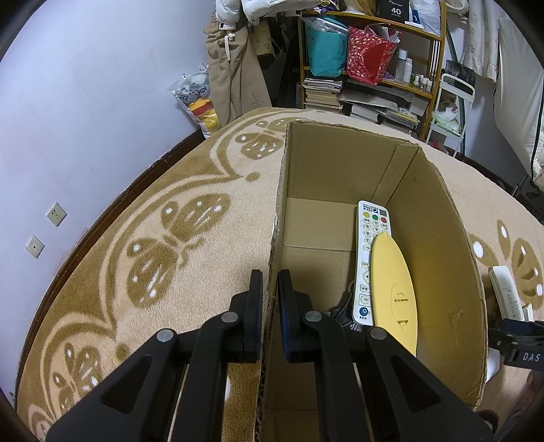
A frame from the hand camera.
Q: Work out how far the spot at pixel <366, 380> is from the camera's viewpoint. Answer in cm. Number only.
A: 5.1
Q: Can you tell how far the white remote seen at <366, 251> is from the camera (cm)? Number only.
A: 18.5
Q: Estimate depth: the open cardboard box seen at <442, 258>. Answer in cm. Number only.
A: 12.9
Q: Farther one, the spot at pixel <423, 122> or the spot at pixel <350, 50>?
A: spot at pixel <423, 122>
